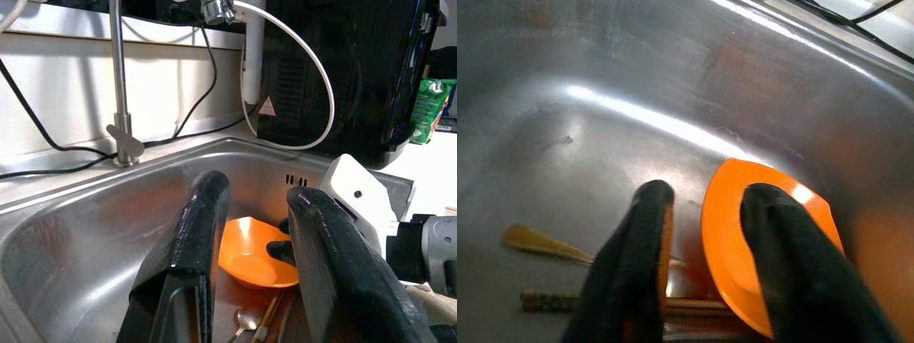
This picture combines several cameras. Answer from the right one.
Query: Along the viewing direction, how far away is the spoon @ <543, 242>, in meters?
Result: 0.26 m.
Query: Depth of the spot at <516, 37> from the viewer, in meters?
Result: 0.29 m.
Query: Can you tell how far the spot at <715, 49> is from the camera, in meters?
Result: 0.33 m.
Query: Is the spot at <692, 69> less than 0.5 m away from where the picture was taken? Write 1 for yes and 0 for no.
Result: 1
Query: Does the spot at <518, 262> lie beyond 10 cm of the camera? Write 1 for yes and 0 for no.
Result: 1
